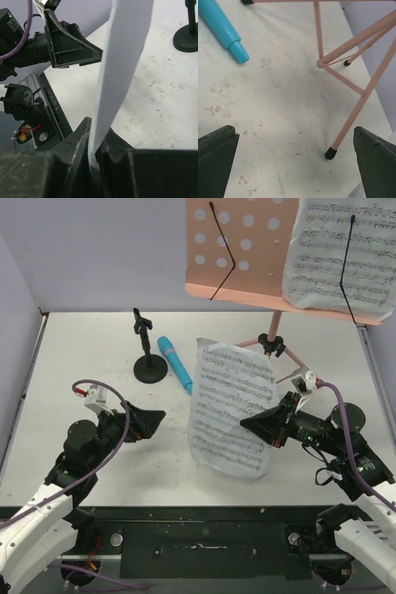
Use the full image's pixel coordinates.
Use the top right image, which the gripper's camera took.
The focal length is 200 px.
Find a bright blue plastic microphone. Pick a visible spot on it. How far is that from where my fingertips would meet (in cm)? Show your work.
Where the fingertips would meet: at (293, 129), depth ≈ 14.9 cm
Bright blue plastic microphone: at (215, 22), depth ≈ 32.1 cm
Ahead = object depth - fingertip depth = 32.1 - 14.9 = 17.2 cm
Right of the fingertips ≈ -13.4 cm
Down from the fingertips ≈ -15.5 cm
Distance = √(ahead² + right² + down²) = √(17.2² + (-13.4)² + (-15.5)²) = 26.8 cm
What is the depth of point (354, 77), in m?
0.677
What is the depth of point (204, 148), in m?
0.100
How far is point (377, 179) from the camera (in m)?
0.101
